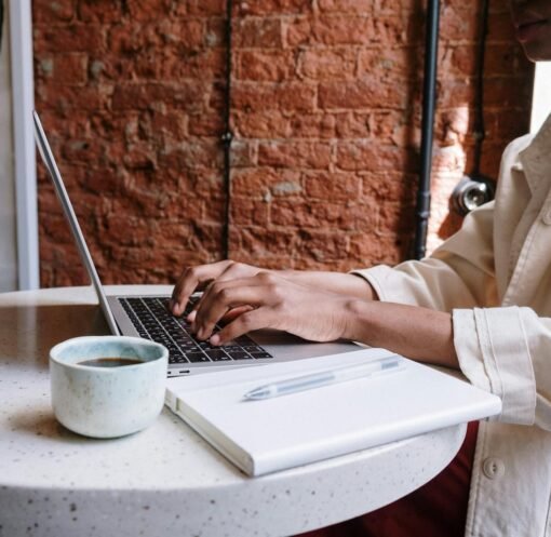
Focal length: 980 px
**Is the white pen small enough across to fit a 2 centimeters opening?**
yes

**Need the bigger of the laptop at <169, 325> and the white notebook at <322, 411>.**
the laptop

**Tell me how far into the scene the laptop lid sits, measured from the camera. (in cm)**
about 80.8 centimeters

